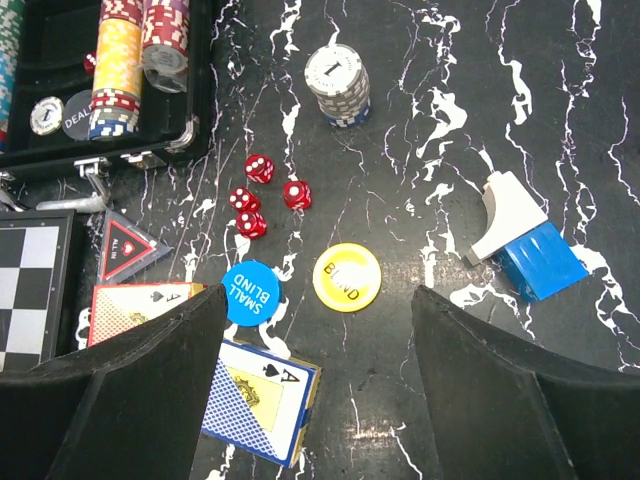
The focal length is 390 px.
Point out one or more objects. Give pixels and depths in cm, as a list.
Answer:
- blue small-blind button (250,292): 30.1 cm
- triangular marker (128,250): 33.0 cm
- red deck (135,307): 30.4 cm
- yellow blind button (346,277): 28.7 cm
- blue card deck (262,400): 26.8 cm

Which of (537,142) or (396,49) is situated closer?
(537,142)

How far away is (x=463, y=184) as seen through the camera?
285 mm

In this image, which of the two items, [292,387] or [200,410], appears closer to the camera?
[200,410]

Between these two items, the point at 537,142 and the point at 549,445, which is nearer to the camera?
the point at 549,445

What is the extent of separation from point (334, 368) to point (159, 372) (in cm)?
20.6

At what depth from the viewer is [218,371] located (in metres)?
0.279

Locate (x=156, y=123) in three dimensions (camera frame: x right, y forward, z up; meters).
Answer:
(-0.145, 0.344, 0.106)

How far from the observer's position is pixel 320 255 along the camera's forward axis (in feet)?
0.985

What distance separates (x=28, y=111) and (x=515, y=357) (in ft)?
1.559

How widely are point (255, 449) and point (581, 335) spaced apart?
22.7 cm

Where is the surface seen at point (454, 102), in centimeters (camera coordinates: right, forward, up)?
(10.2, 29.8, 10.8)

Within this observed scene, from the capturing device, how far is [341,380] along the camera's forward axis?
27.9cm

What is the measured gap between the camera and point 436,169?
0.292 m

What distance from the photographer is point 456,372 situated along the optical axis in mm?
100

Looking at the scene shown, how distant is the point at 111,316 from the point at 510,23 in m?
0.387

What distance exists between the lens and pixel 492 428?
0.079m

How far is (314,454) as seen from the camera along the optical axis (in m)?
0.273
